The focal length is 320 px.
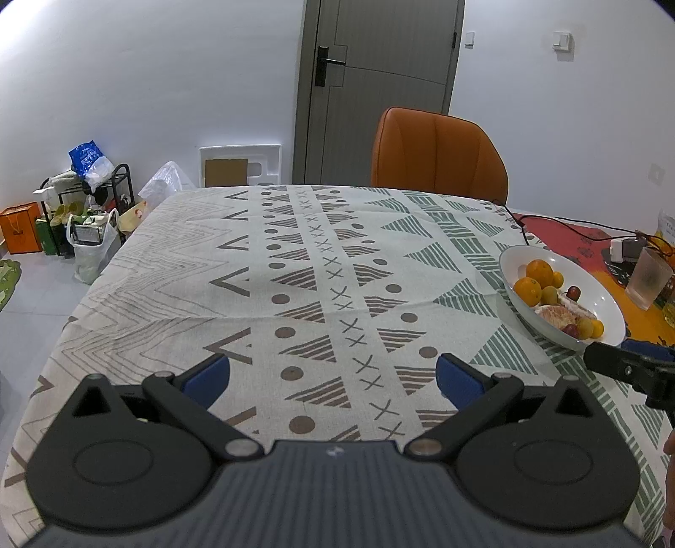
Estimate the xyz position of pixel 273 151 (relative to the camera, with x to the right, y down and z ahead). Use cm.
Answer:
(-33.9, -71.3, 160.0)

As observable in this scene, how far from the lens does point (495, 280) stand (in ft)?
1.259

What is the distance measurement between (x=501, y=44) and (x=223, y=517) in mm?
1733

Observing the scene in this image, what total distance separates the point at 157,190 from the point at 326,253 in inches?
56.32

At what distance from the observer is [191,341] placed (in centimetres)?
25.5

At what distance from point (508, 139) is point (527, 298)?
1.208 metres

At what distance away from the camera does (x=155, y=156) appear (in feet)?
4.871

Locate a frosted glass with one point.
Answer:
[648,278]

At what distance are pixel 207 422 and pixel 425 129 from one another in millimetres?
926

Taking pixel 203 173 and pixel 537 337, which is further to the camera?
pixel 203 173

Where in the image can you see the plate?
[608,304]

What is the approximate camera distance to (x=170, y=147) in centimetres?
148.0

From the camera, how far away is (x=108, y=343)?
9.23 inches

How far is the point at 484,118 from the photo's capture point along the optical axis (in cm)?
129.3

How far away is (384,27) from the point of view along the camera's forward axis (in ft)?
4.149

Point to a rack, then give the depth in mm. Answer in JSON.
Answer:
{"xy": [129, 184], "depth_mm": 1494}

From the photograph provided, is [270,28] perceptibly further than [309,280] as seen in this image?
Yes

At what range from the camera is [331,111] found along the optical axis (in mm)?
1532

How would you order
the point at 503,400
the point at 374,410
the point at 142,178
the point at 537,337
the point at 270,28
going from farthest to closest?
the point at 142,178 → the point at 270,28 → the point at 537,337 → the point at 374,410 → the point at 503,400

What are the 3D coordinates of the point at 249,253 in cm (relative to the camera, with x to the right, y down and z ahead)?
(-10.3, -3.4, 37.0)
